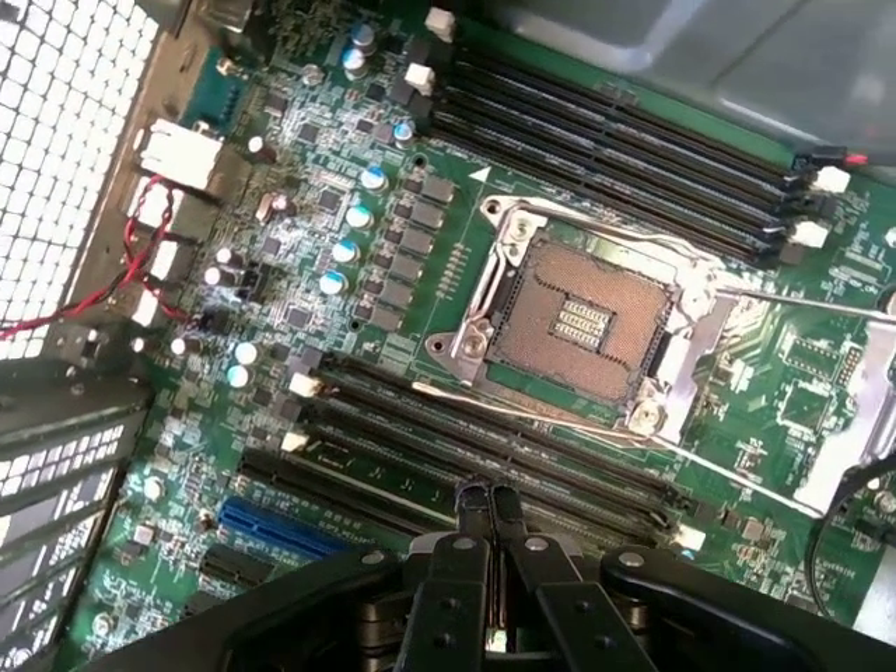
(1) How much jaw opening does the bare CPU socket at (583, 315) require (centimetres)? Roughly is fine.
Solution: 6 centimetres
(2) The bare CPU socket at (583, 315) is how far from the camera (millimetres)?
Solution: 207 millimetres
